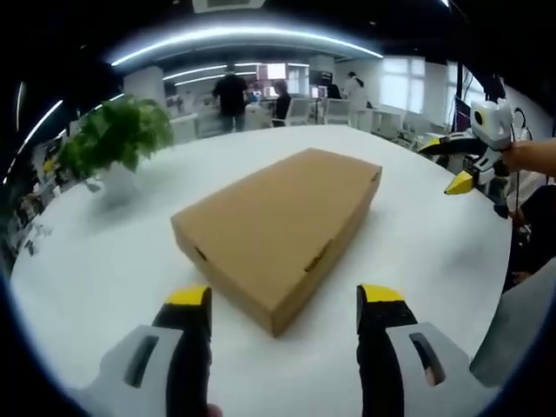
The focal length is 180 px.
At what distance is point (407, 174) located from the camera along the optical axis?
0.49 m

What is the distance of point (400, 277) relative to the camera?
8.08 inches

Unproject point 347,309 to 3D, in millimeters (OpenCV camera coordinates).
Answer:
(72, 118, 180)

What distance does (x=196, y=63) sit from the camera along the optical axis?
3.71m

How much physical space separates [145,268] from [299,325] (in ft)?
0.80

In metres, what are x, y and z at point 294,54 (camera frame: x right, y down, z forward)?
(0.315, -4.711, 4.200)

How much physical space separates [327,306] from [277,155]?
50.9 cm

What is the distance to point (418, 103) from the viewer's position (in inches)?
126.21

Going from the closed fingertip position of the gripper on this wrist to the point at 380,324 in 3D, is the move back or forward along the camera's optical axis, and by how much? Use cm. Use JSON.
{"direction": "back", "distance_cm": 5.9}

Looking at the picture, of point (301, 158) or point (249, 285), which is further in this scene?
point (301, 158)

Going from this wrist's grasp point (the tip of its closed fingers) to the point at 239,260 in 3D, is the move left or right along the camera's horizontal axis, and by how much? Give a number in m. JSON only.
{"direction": "left", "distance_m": 0.033}

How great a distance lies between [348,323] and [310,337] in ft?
0.15

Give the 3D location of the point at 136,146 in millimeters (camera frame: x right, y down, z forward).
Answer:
(-361, -148, 321)

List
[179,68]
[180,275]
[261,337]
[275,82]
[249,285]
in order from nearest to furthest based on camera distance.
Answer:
[249,285], [261,337], [180,275], [275,82], [179,68]

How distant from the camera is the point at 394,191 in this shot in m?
0.40

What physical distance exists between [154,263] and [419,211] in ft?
1.71

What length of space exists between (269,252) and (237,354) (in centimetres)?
12.0

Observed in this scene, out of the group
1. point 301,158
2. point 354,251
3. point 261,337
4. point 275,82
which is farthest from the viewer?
point 275,82

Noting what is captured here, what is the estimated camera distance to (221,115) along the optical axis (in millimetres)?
2484

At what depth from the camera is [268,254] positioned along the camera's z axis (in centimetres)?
14.0

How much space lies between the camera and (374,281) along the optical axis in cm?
20.8

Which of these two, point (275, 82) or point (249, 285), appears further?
point (275, 82)

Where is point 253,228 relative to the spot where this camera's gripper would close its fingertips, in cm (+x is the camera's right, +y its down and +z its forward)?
(-2.6, -3.1, 4.1)

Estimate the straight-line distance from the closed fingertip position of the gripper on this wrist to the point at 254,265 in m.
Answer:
0.02

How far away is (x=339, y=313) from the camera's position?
17.7 cm

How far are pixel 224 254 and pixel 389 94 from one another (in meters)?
5.77
